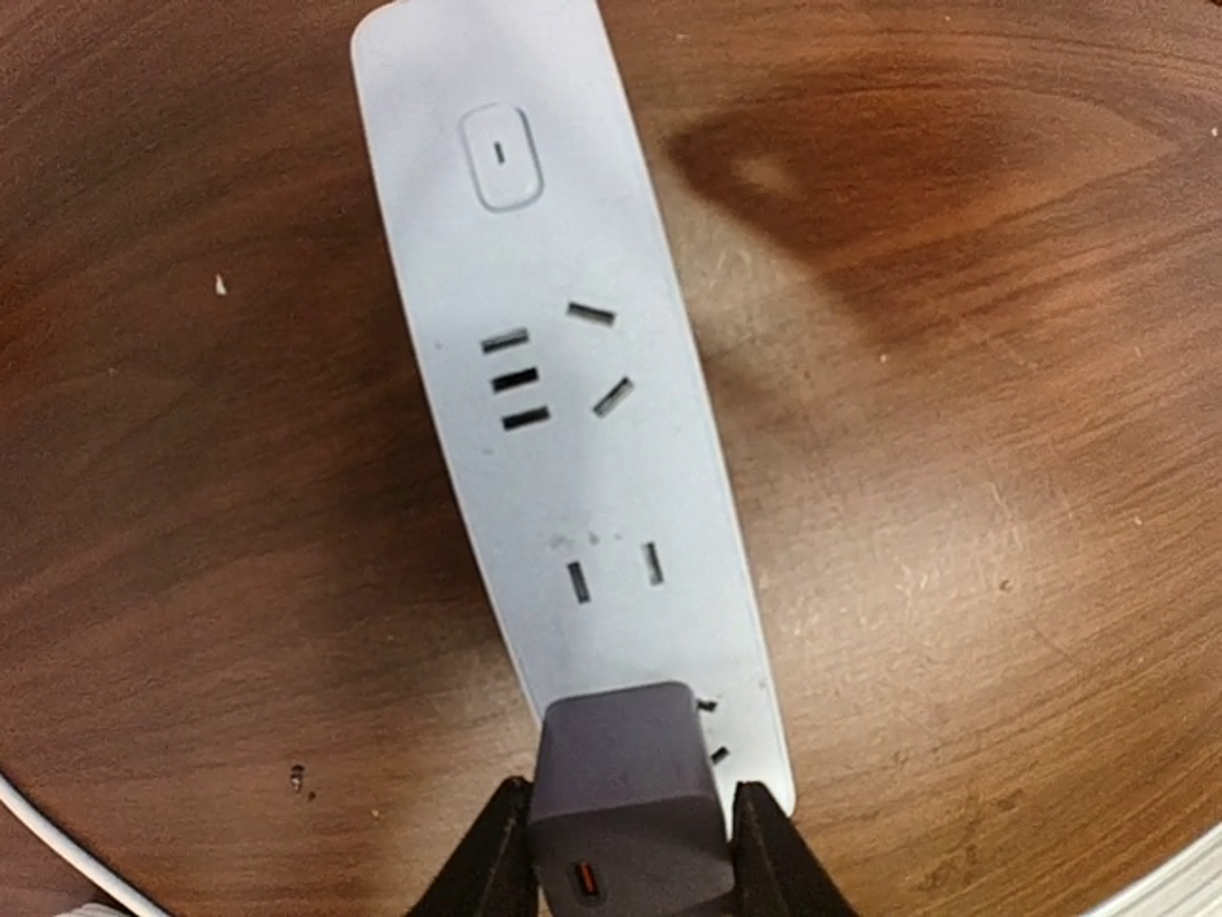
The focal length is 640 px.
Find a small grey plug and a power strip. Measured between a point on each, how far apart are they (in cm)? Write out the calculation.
Small grey plug: at (625, 826), depth: about 7.9 cm
Power strip: at (548, 325), depth: about 9.8 cm
Gap across the image: about 7.2 cm
Depth gap = 9.8 - 7.9 = 1.9 cm
Total distance = sqrt(gap across the image^2 + depth gap^2) = sqrt(7.2^2 + 1.9^2) = 7.4 cm
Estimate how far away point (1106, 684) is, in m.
0.149
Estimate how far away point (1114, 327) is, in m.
0.132
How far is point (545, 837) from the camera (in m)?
0.078
